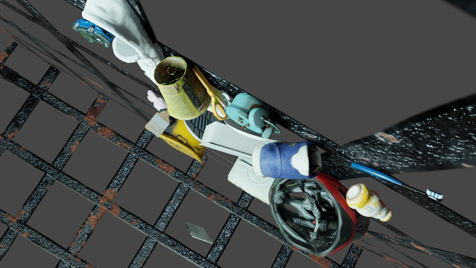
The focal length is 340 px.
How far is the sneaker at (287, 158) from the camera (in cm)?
74.7
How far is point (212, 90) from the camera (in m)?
0.674
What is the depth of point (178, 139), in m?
1.167
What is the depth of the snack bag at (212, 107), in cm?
80.2
